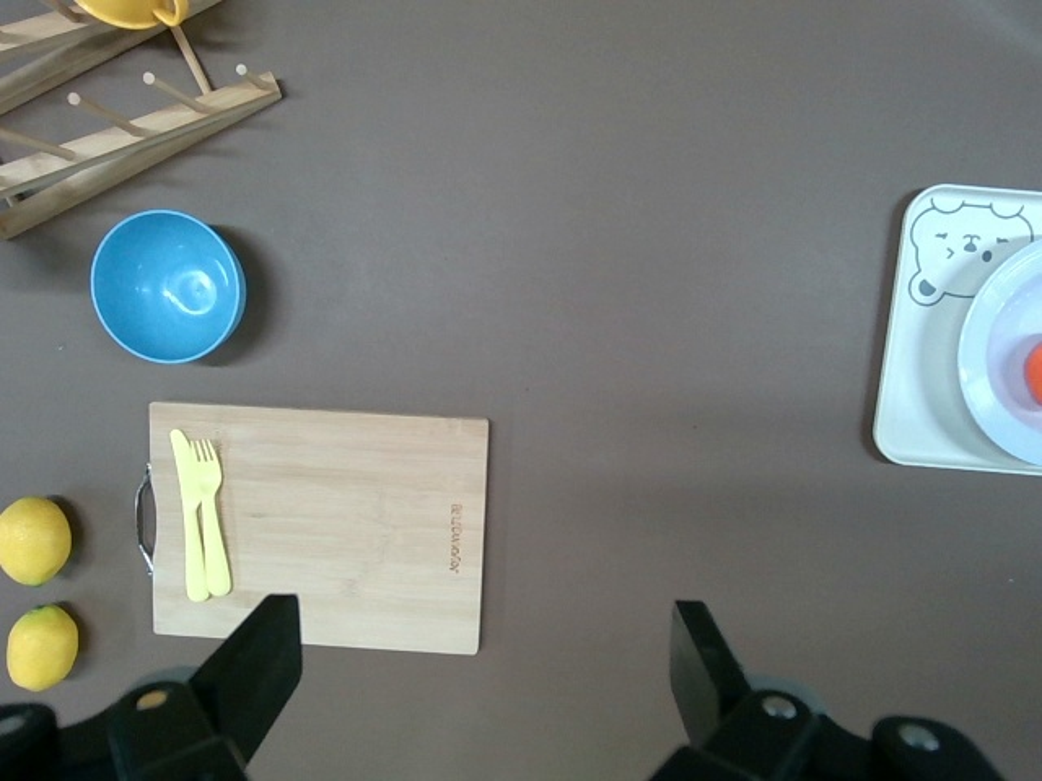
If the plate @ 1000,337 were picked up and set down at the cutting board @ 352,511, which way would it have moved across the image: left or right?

left

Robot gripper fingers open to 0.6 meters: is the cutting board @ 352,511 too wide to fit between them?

no

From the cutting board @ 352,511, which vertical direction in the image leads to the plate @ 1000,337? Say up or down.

up

